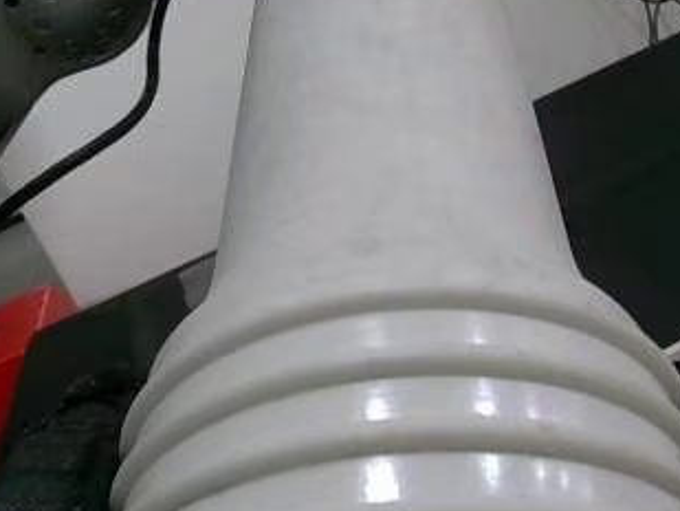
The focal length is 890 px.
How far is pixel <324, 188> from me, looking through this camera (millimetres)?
Around 76 millimetres.
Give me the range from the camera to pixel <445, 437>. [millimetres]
Around 57 millimetres.
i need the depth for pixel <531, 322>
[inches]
Around 2.6 inches.
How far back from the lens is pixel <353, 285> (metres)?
Around 0.064 metres.
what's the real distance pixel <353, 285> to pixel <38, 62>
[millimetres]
Around 270 millimetres.
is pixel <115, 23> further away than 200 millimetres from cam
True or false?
True.
